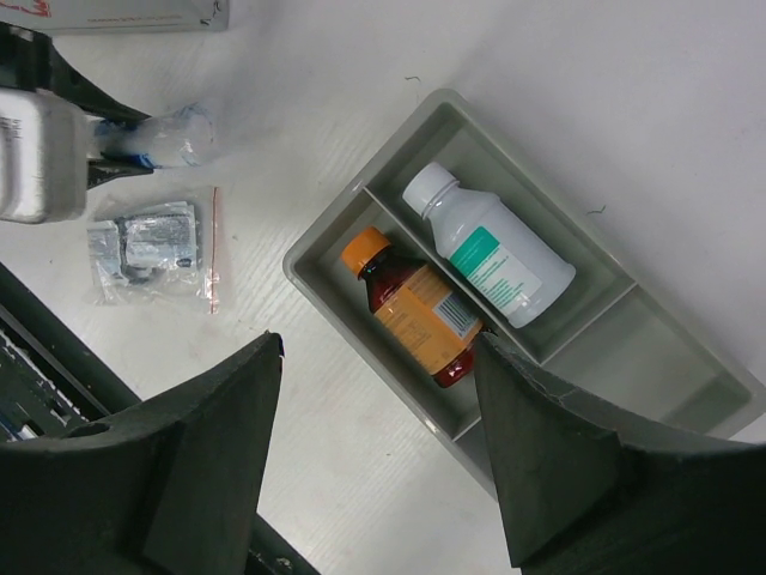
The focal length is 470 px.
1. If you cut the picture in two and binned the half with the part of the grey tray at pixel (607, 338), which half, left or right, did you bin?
Right.
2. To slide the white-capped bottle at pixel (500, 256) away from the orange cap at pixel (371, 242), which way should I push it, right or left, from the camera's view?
Right.
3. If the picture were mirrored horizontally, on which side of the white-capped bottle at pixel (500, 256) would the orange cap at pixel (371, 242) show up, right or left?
Right.
